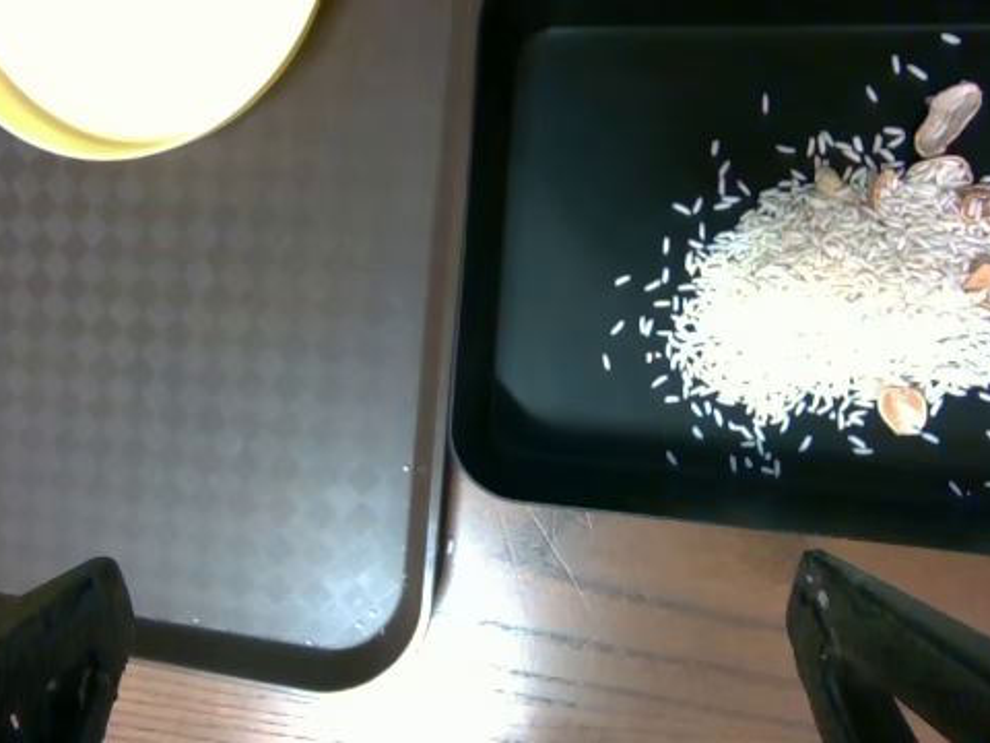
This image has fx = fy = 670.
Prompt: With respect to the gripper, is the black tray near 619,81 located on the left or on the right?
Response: In the photo, the black tray near 619,81 is found to the right of the gripper.

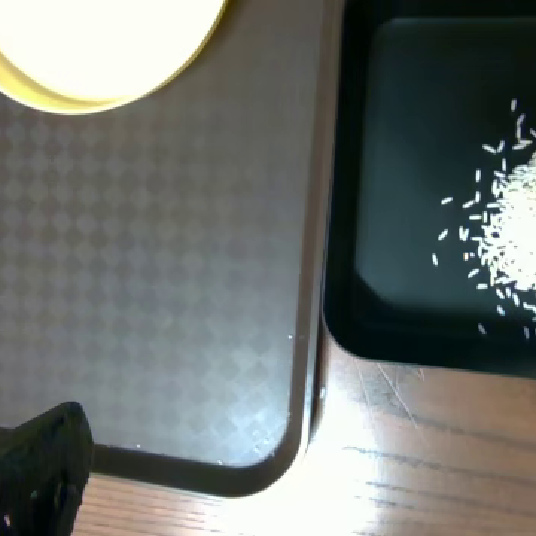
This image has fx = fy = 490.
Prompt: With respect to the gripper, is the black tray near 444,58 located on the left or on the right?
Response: In the photo, the black tray near 444,58 is found to the right of the gripper.

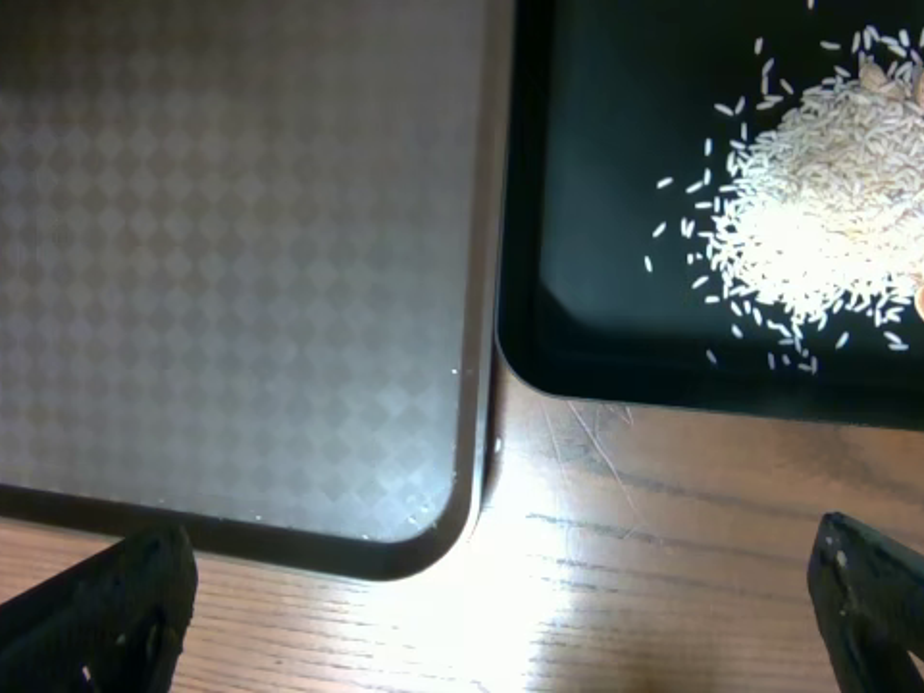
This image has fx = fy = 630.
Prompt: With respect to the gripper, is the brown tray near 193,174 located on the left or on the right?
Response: In the photo, the brown tray near 193,174 is found to the left of the gripper.

